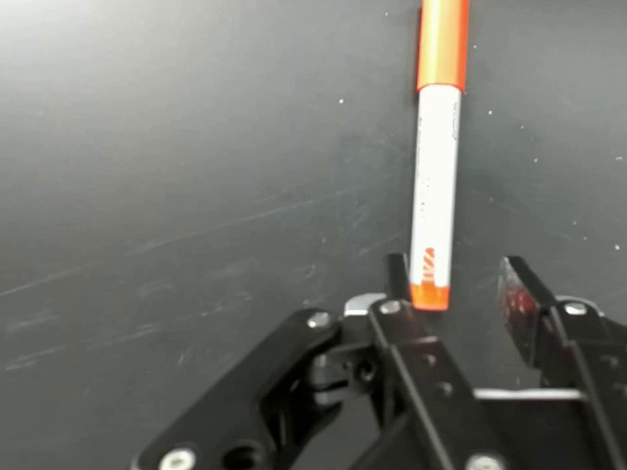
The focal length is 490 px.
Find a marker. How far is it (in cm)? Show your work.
Pixel: (441, 74)
Endpoints: (416, 149), (456, 152)
Size in the image = √((456 - 416)² + (152 - 149)²) = 40 px
True size ≈ 1.6 cm
Distance = focal length · true size / size in the image = 490 · 1.6 / 40 = 19.6 cm
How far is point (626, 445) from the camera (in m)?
0.073
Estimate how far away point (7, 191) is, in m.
0.202
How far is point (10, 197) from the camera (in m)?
0.202
